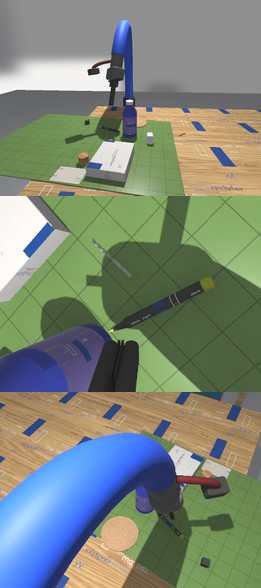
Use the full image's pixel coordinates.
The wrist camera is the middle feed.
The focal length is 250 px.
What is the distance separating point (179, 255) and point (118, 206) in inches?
3.14

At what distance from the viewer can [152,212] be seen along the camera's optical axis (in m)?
0.241

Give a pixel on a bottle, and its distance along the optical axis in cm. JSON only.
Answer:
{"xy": [36, 382], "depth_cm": 16.6}

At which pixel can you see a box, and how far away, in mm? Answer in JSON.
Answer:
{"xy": [1, 224], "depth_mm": 262}

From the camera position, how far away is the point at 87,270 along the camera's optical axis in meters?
0.269

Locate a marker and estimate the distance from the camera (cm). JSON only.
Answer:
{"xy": [165, 303], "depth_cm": 23.4}

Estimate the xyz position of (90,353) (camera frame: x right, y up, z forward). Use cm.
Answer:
(-3.4, -5.1, 22.2)

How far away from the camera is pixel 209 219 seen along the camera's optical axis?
0.738ft

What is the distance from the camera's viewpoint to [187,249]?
9.22 inches

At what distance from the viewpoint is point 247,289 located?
22.0 centimetres

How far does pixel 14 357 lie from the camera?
0.576 ft

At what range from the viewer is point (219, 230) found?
8.79 inches

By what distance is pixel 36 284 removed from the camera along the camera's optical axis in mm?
290

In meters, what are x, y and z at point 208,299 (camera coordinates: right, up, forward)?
(0.073, -0.005, 0.232)
